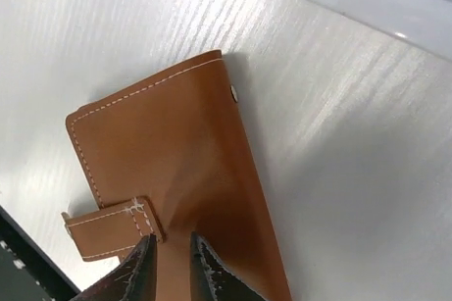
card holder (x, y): (x=183, y=188)
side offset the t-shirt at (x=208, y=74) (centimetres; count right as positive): not found
